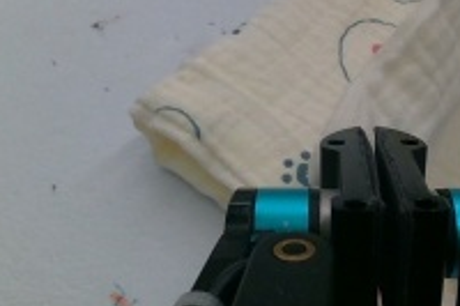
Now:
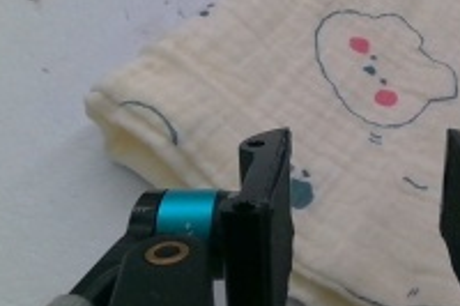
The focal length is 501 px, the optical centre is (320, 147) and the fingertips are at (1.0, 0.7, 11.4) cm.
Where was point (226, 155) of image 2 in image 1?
[244, 144]
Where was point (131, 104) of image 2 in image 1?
[164, 110]
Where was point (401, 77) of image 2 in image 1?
[420, 78]
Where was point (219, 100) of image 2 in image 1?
[241, 100]
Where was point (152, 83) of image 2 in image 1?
[182, 91]
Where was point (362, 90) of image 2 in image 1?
[382, 91]
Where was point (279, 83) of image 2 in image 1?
[302, 86]
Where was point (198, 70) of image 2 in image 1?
[226, 78]
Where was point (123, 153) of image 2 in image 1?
[168, 158]
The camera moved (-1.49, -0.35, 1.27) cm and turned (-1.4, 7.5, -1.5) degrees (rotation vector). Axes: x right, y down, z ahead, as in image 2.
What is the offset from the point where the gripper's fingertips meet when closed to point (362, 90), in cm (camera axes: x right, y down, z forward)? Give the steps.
Match in image 1: (382, 91)
Lens distortion: small
Without the rotation = (382, 91) rotated by (1.4, -7.5, 1.5) degrees = (318, 80)
Parallax in x = 318 - 362 = -44 px
Pixels from centre = 318 - 320 = -2 px
Depth = (focal length * move right - pixels from centre * move ahead) / parallax = (501 * (-1.49) - (-2) * 1.27) / (-44) = (-746.49 - (-2.54)) / (-44) = -743.95 / (-44) = 16.9 cm
Right of the camera = (x - centre x) * depth / focal length = (362 - 320) * 16.9 / 501 = 1.4 cm
Down from the camera = (y - centre y) * depth / focal length = (90 - 147) * 16.9 / 501 = -1.9 cm
From the fingertips = (right, down, depth) - fingertips = (1.4, -1.9, 16.9) - (1.0, 0.7, 11.4) = (0.4, -2.6, 5.5) cm
Would the fingertips close on that exact spot? no
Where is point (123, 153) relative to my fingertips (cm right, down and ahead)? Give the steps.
Match in image 1: (168, 158)
Lens distortion: small
Without the rotation = (168, 158) rotated by (1.4, -7.5, 1.5) degrees = (93, 141)
Parallax in x = 93 - 123 = -30 px
Pixels from centre = 93 - 320 = -227 px
Depth = (focal length * move right - pixels from centre * move ahead) / parallax = (501 * (-1.49) - (-227) * 1.27) / (-30) = (-746.49 - (-288.29)) / (-30) = -458.2 / (-30) = 15.3 cm
Right of the camera = (x - centre x) * depth / focal length = (123 - 320) * 15.3 / 501 = -6.0 cm
Down from the camera = (y - centre y) * depth / focal length = (153 - 147) * 15.3 / 501 = 0.2 cm
From the fingertips = (right, down, depth) - fingertips = (-6.0, 0.2, 15.3) - (1.0, 0.7, 11.4) = (-7.0, -0.5, 3.9) cm
Would the fingertips close on that exact spot? no
